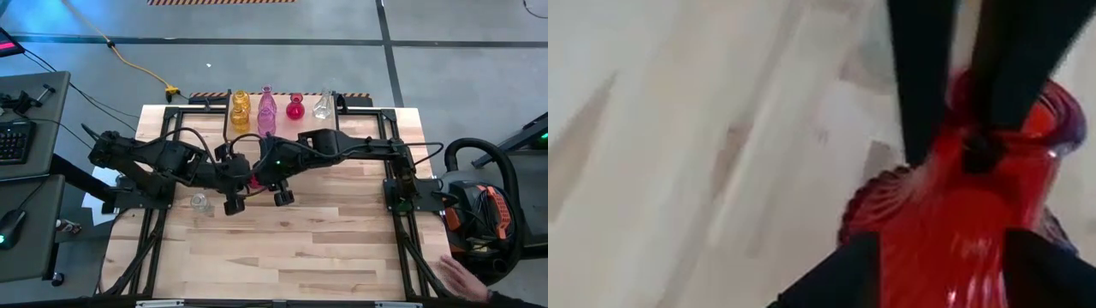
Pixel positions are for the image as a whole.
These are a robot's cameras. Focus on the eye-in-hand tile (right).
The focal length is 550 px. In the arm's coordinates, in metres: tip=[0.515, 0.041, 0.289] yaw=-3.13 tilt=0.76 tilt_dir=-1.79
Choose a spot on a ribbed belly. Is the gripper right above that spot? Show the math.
Ribbed belly: pixel (940, 274)
Spot straight below the gripper: (954, 250)
Error right in the image ≈ -0.002 m
Error up in the image ≈ -0.004 m
Image right, in the arm's axes = (cos(yaw), sin(yaw)) = (cos(-3.13), sin(-3.13)) = (-1.000, -0.012)
Image up, in the arm's axes = (-sin(yaw), cos(yaw)) = (0.012, -1.000)
Move = error right × image right + error up × image up = -0.002 × (-1.000, -0.012) + (-0.004) × (0.012, -1.000) = (0.002, 0.004) m
New position = tip + move = (0.515, 0.041) + (0.002, 0.004) = (0.517, 0.045) m
Distance to move = √(0.002² + 0.004²) = 0.004 m
Lined up (within 0.02 m)? 0.004 < 0.02, so yes
